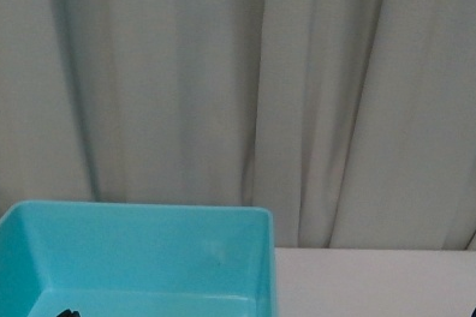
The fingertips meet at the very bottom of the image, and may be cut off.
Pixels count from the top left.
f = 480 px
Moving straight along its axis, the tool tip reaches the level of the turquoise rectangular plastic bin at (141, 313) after 27.0 cm.
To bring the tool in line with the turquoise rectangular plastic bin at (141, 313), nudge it left.
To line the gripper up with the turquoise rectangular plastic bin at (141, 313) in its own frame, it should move 8.8 cm left and 24.1 cm down.
